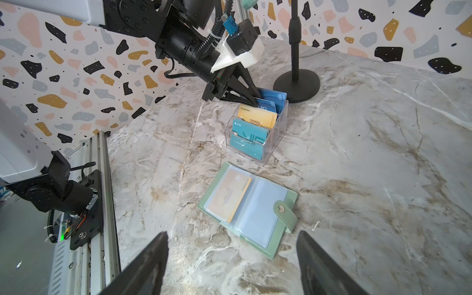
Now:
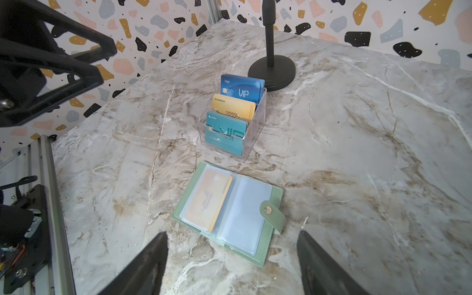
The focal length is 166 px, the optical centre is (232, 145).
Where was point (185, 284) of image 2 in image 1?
[204, 263]
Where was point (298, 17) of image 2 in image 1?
[327, 33]
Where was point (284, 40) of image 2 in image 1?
[311, 54]
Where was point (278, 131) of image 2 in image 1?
[298, 140]
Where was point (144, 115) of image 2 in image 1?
[180, 119]
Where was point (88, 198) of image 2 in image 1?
[132, 184]
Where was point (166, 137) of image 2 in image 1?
[197, 139]
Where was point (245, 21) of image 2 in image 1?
[275, 36]
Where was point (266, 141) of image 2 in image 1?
[286, 149]
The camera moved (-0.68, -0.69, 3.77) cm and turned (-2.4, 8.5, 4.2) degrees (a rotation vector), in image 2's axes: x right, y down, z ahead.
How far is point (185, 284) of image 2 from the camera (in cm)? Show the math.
In image 1: (204, 263)
Lens distortion: small, but non-square pixels can throw off triangulation
Depth by eye ≈ 22.4 cm
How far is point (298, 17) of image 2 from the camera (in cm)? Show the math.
In image 1: (327, 33)
Lens distortion: small, but non-square pixels can throw off triangulation
Depth by eye ≈ 47.0 cm
